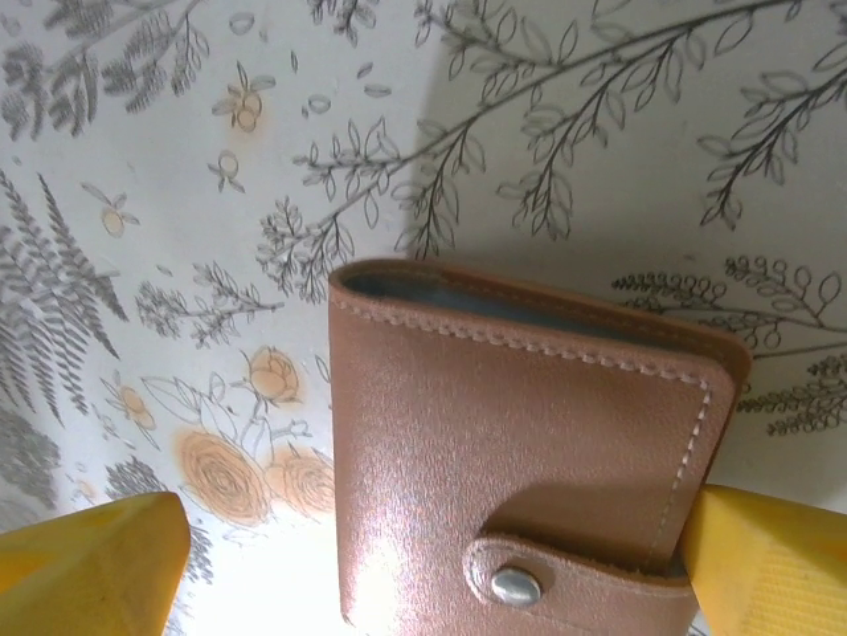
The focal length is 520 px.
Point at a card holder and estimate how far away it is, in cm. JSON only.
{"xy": [527, 431], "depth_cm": 8.8}
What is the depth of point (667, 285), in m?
0.091
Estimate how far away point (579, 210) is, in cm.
9.3
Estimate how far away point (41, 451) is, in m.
0.233
